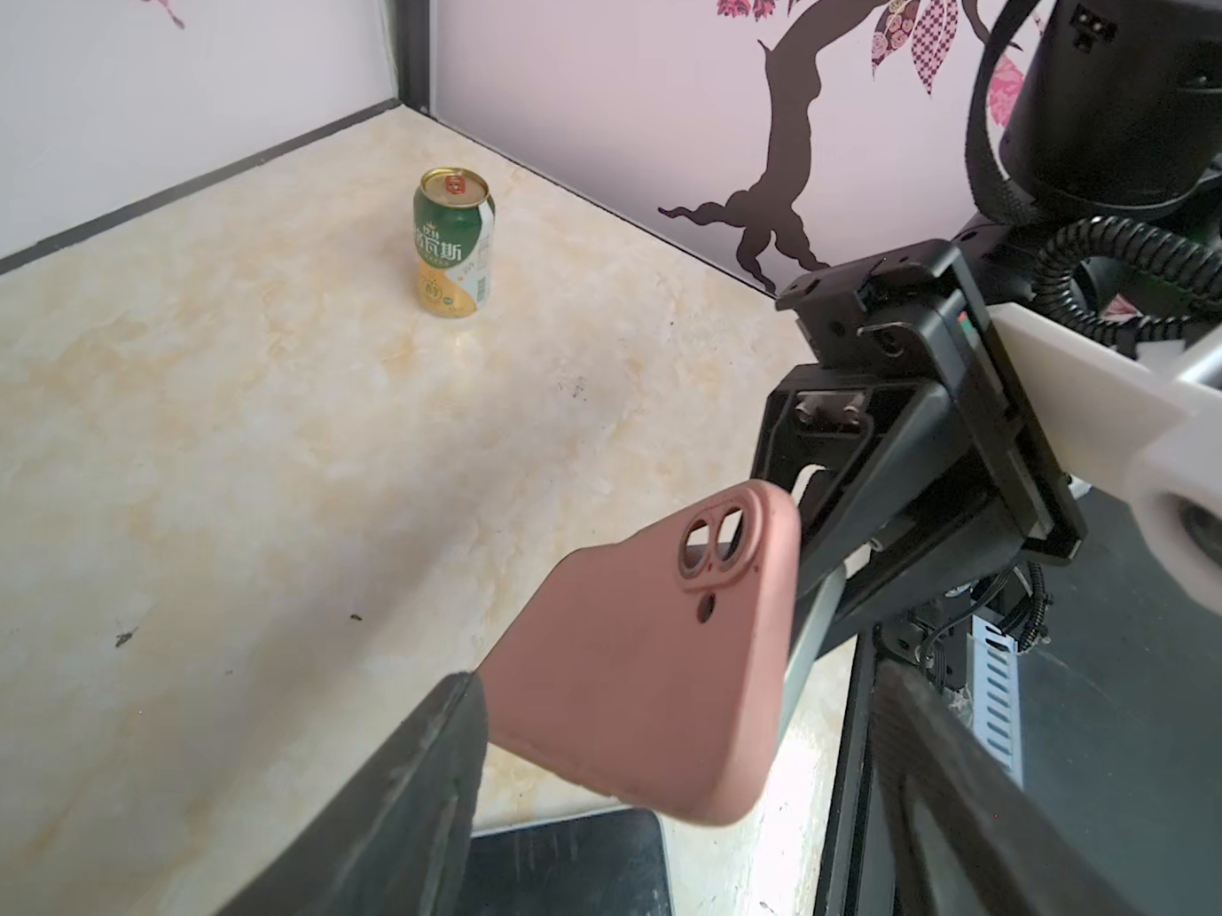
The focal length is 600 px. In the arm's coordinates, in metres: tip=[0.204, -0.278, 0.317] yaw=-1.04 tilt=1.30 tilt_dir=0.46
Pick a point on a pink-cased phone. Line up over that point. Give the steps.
Pink-cased phone: at (652, 733)
Where the gripper would land: (610, 803)
Error right in the image ≈ 0.007 m
Error up in the image ≈ 0.011 m
Image right, in the arm's axes = (cos(yaw), sin(yaw)) = (cos(-1.04), sin(-1.04)) = (0.506, -0.862)
Image up, in the arm's axes = (-sin(yaw), cos(yaw)) = (0.862, 0.506)
Move = error right × image right + error up × image up = 0.007 × (0.506, -0.862) + 0.011 × (0.862, 0.506) = (0.013, 0.000) m
Target = tip + move = (0.204, -0.278) + (0.013, 0.000) = (0.217, -0.278) m
Length of the move = √(0.013² + 0.000²) = 0.013 m
Lined up already (within 0.02 m)? 0.013 < 0.02, so yes
